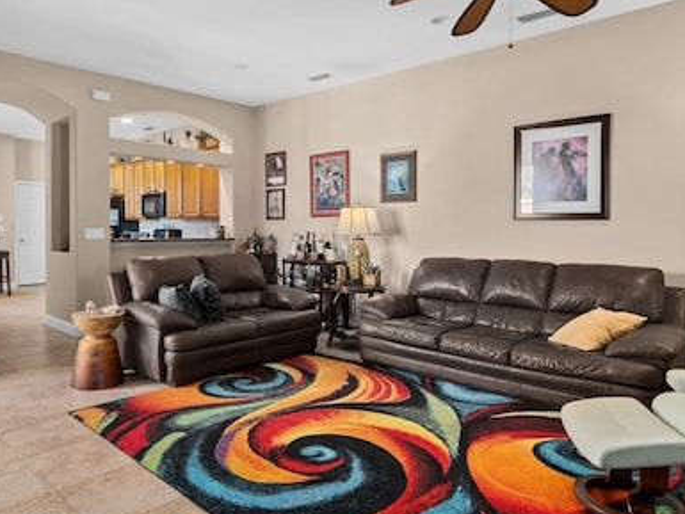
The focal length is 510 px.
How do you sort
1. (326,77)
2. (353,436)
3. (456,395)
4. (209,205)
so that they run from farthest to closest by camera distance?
(209,205) → (326,77) → (456,395) → (353,436)

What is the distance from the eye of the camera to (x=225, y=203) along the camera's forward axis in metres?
6.90

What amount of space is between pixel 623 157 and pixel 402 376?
243cm

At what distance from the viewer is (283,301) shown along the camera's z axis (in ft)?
16.1

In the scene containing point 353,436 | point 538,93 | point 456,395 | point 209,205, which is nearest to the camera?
point 353,436

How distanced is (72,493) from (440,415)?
2.13 metres

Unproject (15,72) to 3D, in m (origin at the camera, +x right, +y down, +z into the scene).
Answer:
(-3.11, -1.76, 4.65)

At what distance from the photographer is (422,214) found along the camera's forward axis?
536 centimetres

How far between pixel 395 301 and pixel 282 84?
2922 millimetres

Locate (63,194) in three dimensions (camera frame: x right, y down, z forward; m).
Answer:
(-3.31, -0.74, 5.85)

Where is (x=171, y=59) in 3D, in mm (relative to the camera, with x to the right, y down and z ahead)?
(-1673, -1926, 4879)

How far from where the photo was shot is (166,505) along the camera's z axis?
7.18ft

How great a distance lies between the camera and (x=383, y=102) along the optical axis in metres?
5.60

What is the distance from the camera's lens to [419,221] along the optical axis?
538cm

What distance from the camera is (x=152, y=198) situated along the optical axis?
25.3ft

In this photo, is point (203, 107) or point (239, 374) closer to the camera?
point (239, 374)

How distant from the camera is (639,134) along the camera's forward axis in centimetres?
411

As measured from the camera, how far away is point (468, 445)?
2893 millimetres

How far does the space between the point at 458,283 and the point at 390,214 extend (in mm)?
1299

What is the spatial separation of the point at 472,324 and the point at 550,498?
81.4 inches

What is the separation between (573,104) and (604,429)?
3050mm

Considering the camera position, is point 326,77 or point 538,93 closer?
point 538,93
